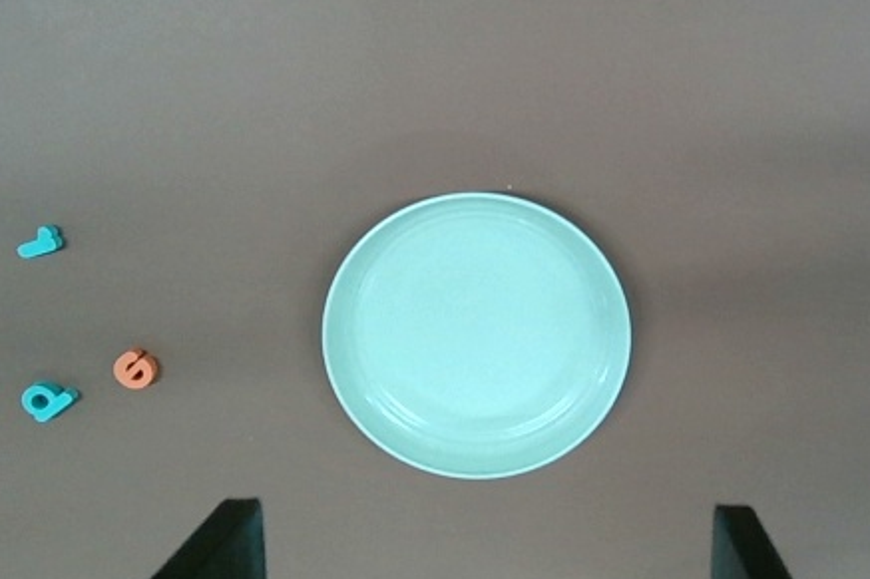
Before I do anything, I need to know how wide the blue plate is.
Probably around 194 millimeters.

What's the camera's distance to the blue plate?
Around 504 millimeters.

